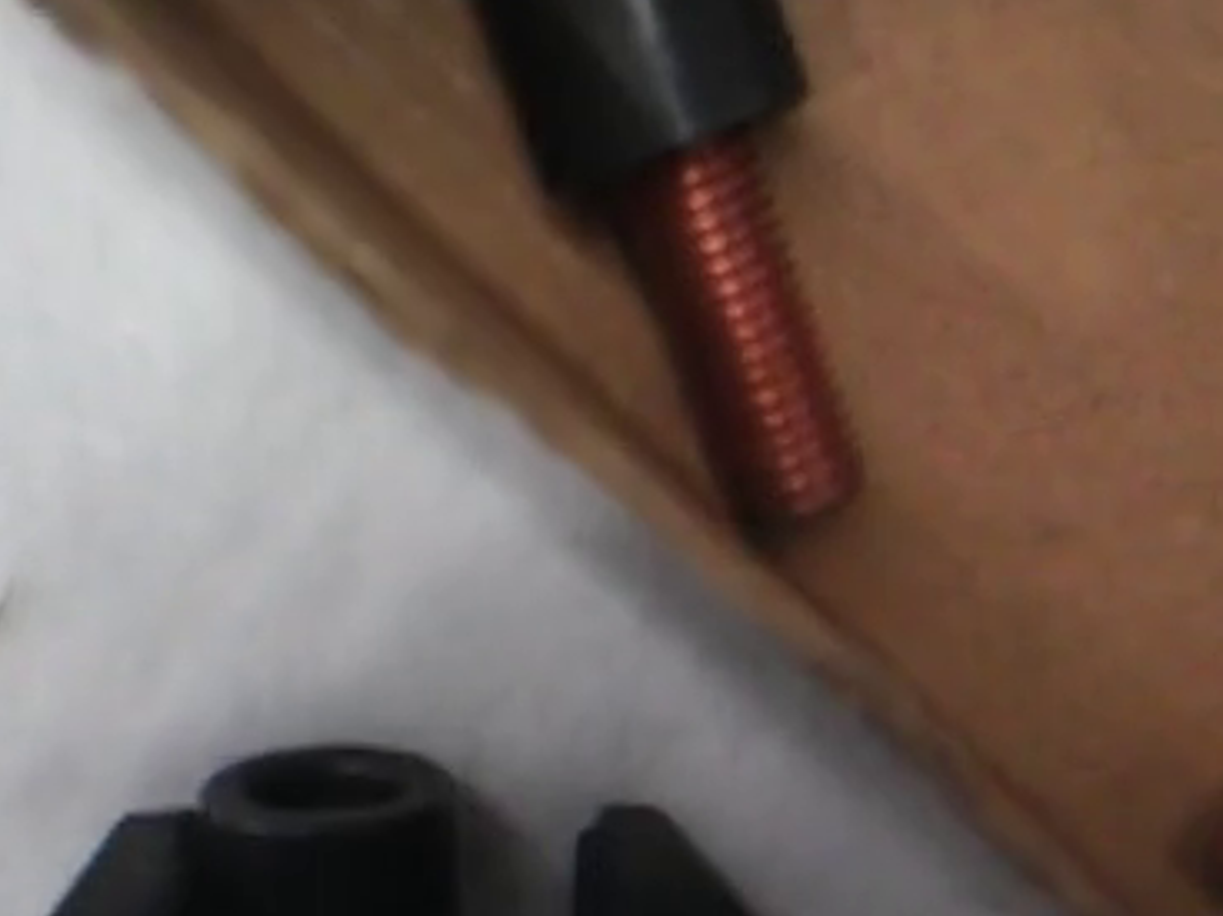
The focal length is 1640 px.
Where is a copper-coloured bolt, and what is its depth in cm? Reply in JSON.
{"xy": [698, 228], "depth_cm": 10.7}
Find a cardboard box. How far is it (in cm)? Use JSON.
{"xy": [1108, 168], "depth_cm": 11.4}
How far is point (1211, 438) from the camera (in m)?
0.116
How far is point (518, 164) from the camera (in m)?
0.115
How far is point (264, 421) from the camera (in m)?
0.124
